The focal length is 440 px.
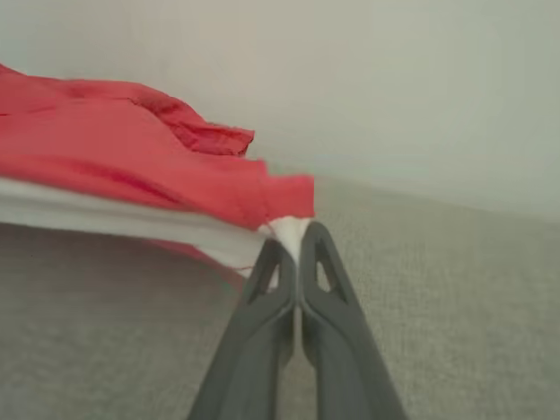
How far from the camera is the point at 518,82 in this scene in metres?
0.373

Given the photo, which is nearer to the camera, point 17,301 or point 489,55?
point 17,301

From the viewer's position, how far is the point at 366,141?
0.434 m

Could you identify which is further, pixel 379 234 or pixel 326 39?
pixel 326 39

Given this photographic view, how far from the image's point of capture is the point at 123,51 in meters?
0.445

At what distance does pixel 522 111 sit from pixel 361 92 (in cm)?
14.9

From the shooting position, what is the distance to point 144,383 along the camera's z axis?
0.127 metres

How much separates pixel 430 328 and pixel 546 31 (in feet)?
1.043

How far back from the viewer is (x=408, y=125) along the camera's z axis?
16.37 inches

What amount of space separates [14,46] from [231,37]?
0.764 feet

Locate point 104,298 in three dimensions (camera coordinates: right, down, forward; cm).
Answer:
(-6.0, 3.0, 15.4)

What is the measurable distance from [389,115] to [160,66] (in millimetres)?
229

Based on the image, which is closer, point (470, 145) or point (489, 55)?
point (489, 55)

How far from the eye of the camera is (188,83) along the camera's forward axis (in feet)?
1.465

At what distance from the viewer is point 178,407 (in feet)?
0.400

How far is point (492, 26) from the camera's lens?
357mm

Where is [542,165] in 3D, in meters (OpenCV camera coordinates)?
(0.255, -0.044, 0.405)

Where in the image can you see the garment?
(8, 128)
